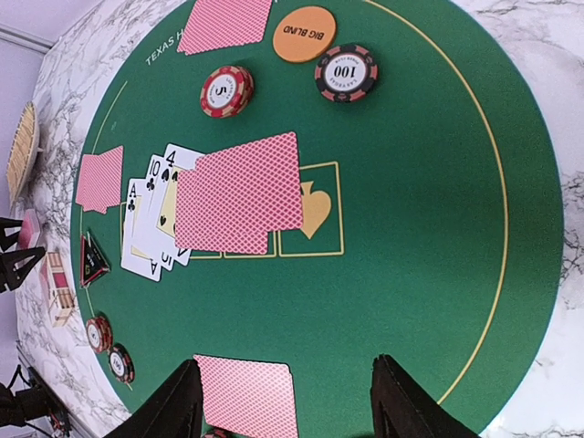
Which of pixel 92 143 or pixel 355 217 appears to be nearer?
pixel 355 217

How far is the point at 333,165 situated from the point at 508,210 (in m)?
0.11

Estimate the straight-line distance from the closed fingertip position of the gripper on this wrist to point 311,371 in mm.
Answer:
105

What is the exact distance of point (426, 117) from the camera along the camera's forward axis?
0.16 m

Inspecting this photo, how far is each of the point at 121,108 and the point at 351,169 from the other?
27.0cm

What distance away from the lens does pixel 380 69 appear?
176 mm

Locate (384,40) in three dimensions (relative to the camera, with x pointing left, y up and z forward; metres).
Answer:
(-0.065, 0.114, 0.175)

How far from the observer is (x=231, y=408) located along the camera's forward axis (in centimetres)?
21.3

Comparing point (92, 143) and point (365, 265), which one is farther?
point (92, 143)

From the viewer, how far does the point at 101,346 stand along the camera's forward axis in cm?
28.3

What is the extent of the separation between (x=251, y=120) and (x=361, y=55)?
0.296 feet

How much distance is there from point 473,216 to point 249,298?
15.1 cm

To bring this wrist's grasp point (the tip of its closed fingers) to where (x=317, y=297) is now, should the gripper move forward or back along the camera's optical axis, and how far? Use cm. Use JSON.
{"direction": "forward", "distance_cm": 9.4}

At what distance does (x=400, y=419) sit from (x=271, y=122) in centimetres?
19.0

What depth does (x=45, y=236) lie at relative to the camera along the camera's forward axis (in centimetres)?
40.7

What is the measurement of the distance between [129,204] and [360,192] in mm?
221

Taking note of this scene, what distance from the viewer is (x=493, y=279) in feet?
0.46

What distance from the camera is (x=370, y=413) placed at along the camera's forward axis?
0.541 ft

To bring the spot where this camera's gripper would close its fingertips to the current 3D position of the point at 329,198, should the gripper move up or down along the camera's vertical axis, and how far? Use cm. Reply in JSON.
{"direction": "up", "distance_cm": 6.3}

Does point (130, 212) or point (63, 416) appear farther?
point (63, 416)

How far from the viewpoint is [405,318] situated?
162 millimetres

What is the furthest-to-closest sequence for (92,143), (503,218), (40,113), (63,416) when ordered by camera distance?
1. (40,113)
2. (63,416)
3. (92,143)
4. (503,218)

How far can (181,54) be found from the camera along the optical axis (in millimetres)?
264

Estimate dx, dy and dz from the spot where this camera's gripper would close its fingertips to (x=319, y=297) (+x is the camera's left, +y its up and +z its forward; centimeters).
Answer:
(-2.0, 0.3, 9.4)

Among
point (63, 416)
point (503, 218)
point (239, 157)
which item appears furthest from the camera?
point (63, 416)

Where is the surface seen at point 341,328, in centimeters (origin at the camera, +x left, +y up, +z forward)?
(-3.4, -6.7, 17.9)

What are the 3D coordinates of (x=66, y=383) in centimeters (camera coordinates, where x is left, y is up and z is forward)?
(35.4, -27.1, 37.5)
